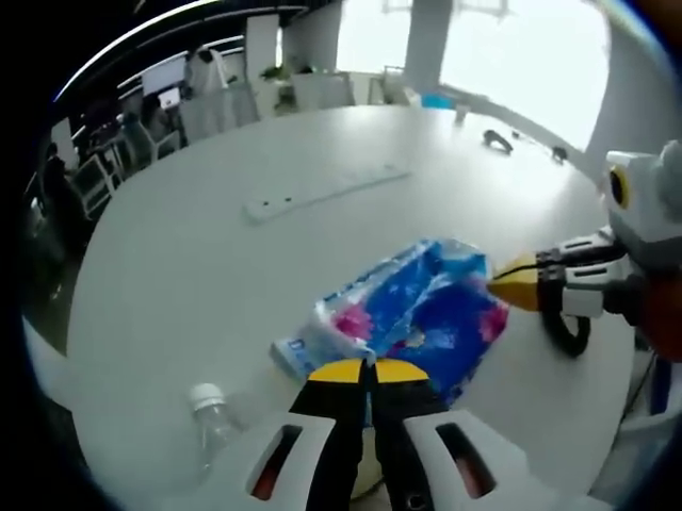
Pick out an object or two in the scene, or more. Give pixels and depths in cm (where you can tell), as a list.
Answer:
- white power strip (324, 191): 33.2 cm
- round white table (193, 266): 22.0 cm
- blue plastic-wrapped tissue pack (421, 314): 14.5 cm
- clear bottle (211, 414)

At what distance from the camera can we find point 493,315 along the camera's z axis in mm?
154

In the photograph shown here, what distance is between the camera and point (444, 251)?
0.183 metres

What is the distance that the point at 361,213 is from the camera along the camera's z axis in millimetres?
300

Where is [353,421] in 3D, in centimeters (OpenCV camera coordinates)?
(-0.3, 5.3, 6.2)

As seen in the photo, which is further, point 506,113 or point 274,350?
point 506,113

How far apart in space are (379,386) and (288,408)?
0.363 feet

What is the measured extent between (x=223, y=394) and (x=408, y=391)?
0.161 m

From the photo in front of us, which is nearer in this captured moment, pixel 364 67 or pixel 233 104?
pixel 233 104

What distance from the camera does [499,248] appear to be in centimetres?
28.0

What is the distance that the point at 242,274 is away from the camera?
8.70 inches

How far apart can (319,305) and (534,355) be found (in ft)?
0.747

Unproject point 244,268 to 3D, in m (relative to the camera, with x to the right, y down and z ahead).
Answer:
(-0.131, 0.008, 0.226)

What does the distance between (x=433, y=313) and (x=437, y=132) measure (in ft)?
2.296

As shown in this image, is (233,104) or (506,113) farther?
(506,113)

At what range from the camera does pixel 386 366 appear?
0.316 feet

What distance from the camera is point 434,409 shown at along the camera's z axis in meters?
0.064

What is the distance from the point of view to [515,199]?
389mm
